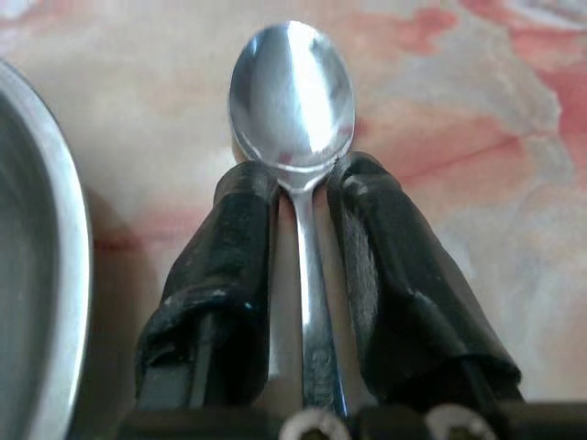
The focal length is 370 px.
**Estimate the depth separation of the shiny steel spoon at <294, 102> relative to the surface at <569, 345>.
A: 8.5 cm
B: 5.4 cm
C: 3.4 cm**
C

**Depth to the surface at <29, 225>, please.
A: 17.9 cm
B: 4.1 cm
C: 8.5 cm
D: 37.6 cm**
C

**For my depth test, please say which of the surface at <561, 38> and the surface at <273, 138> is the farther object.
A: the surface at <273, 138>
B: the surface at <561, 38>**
B

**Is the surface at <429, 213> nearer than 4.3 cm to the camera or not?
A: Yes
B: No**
B

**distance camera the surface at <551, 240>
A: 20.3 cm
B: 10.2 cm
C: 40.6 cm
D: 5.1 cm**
B

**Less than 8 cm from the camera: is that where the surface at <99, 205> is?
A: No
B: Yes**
A

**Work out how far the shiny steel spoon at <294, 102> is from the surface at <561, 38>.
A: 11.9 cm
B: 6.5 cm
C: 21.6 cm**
A

